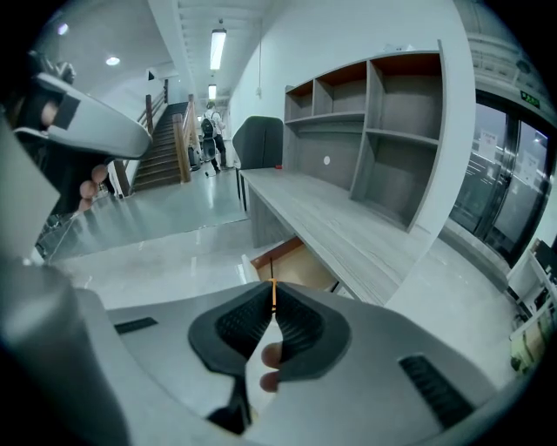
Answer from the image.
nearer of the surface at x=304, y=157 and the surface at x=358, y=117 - The surface at x=358, y=117
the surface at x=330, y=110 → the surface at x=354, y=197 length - 49 cm
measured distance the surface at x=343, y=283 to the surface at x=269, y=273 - 26 cm
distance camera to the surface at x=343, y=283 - 19 cm
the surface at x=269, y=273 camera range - 40 cm
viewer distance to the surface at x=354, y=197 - 49 cm
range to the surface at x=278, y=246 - 41 cm
